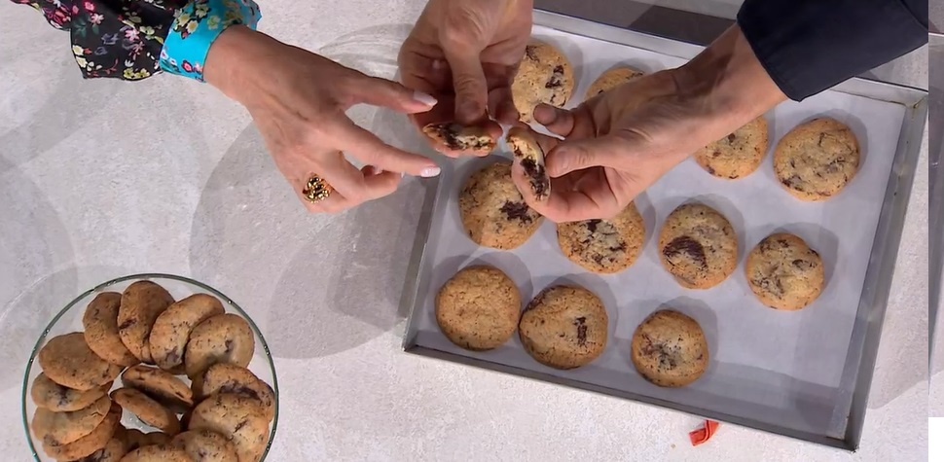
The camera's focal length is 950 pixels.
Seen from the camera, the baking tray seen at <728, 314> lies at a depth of 88.1 cm.
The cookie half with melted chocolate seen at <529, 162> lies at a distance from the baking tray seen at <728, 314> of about 30.2 cm.
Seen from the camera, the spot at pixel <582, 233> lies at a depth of 86.6 cm.
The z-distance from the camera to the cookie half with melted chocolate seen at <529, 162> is 68.9 cm.
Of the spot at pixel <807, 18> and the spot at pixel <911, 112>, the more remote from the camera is the spot at pixel <911, 112>.
